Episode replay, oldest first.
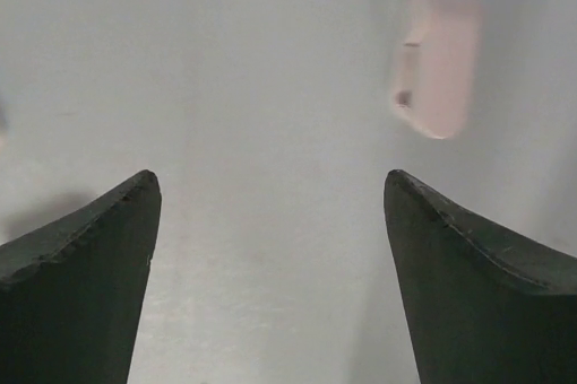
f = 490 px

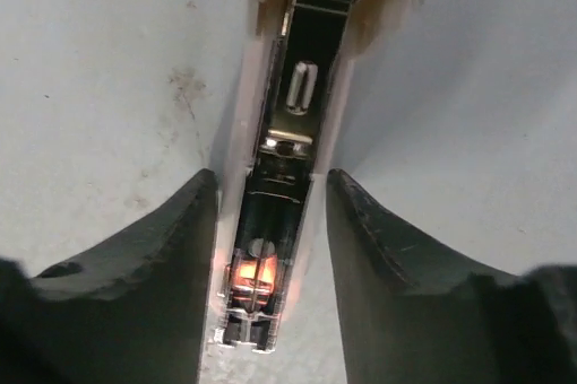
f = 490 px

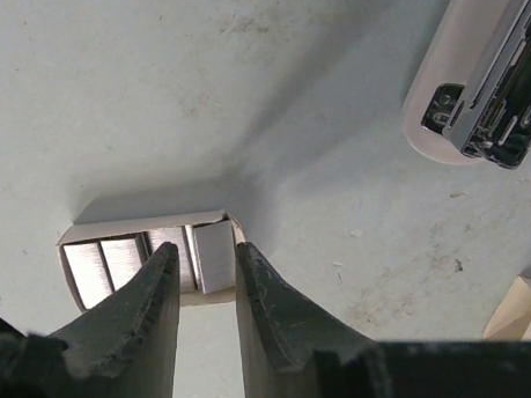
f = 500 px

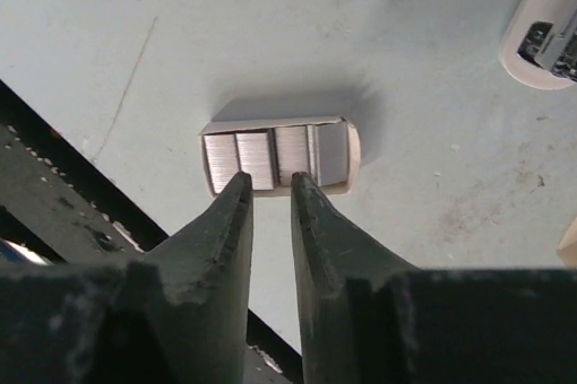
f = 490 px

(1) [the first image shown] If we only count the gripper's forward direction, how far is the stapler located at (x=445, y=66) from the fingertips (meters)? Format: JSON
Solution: {"answer_m": 0.075}
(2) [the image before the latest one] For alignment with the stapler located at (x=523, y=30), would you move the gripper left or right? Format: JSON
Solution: {"answer": "right"}
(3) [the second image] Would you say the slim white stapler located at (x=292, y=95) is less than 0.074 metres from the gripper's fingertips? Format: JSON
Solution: {"answer": true}
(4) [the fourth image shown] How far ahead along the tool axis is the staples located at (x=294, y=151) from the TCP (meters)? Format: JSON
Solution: {"answer_m": 0.029}
